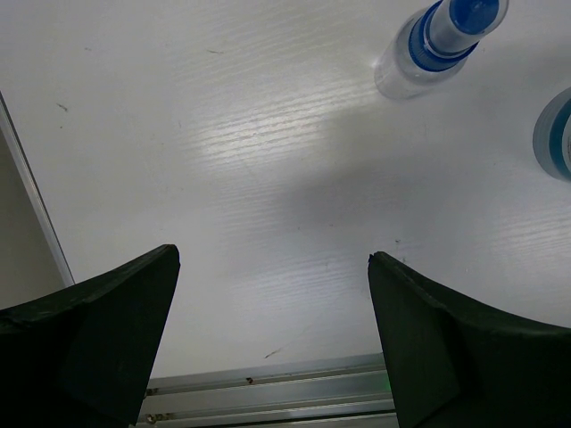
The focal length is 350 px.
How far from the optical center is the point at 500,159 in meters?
0.225

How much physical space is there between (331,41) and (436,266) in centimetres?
16.9

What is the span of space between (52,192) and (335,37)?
9.71 inches

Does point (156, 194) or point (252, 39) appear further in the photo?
point (156, 194)

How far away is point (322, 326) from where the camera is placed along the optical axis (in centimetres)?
27.3

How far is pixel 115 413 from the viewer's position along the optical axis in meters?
0.097

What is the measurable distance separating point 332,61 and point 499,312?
19.0 cm

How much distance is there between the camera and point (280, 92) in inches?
9.28

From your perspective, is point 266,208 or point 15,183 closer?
point 266,208

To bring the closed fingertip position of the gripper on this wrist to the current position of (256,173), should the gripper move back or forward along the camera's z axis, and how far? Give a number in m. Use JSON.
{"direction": "forward", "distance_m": 0.102}

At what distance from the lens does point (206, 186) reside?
259 millimetres

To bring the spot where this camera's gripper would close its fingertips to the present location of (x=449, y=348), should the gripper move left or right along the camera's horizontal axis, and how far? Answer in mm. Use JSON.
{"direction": "right", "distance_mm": 43}

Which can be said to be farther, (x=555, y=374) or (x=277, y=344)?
(x=277, y=344)

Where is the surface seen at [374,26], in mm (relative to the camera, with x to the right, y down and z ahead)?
(56, -120, 218)

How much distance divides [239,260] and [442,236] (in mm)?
149

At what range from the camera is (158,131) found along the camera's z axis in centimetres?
25.5

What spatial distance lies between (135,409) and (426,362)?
0.297ft

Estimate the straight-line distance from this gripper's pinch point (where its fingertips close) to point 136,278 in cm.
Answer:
5.7

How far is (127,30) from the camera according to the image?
24.1 centimetres

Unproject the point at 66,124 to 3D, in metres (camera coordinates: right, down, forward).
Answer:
(-0.167, -0.071, 0.264)

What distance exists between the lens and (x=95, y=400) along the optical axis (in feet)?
0.286

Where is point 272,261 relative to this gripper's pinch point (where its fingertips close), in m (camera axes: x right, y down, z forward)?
(-0.004, 0.017, 0.117)

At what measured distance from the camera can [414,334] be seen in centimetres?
9.8

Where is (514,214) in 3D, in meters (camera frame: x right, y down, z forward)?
(0.153, -0.002, 0.233)

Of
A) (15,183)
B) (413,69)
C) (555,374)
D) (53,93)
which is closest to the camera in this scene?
(555,374)

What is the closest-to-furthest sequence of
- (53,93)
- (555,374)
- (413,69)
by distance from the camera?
(555,374), (413,69), (53,93)

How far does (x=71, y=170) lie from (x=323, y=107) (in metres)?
0.200
